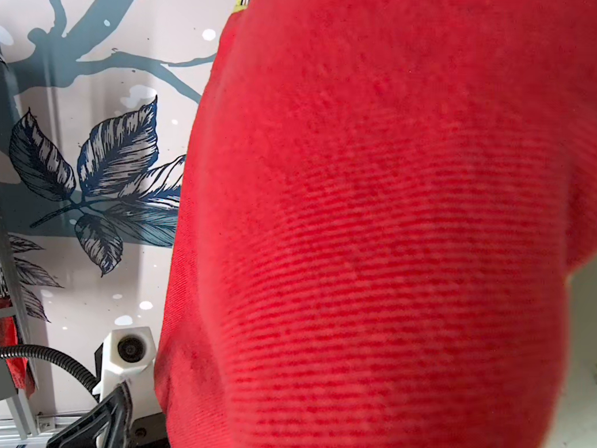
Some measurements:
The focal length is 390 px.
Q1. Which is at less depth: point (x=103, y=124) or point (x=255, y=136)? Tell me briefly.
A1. Point (x=255, y=136).

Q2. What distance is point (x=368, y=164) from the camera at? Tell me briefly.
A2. Somewhere near 64 millimetres.

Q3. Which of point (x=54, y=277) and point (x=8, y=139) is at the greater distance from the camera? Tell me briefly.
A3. point (x=54, y=277)

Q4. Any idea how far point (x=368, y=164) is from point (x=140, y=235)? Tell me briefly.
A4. Around 650 millimetres.

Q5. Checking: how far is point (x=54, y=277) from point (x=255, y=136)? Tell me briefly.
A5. Roughly 741 millimetres.

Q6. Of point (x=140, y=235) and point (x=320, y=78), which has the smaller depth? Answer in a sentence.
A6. Point (x=320, y=78) is closer to the camera.

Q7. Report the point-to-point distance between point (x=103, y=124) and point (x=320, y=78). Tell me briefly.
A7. Best guess: 534 millimetres.

